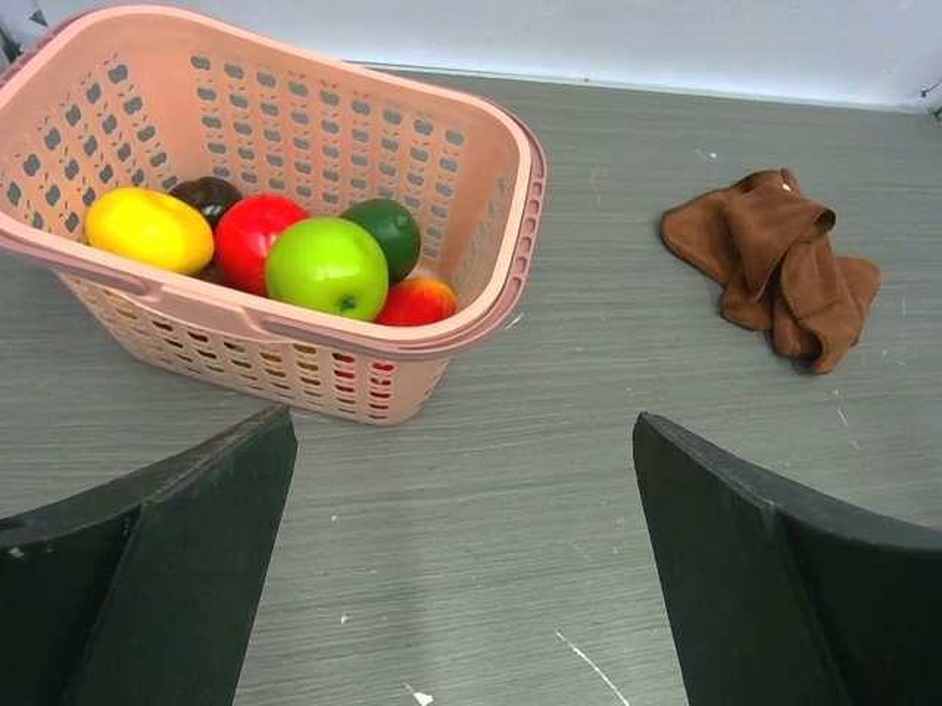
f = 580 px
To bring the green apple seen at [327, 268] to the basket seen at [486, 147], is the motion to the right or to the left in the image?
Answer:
Right.
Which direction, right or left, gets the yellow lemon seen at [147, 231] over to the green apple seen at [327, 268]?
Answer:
Right.
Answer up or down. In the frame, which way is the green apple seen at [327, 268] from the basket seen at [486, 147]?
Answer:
Down.
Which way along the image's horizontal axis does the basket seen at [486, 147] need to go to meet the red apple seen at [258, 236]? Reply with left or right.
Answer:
Left.
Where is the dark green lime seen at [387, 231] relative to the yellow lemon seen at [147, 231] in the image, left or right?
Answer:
Right.
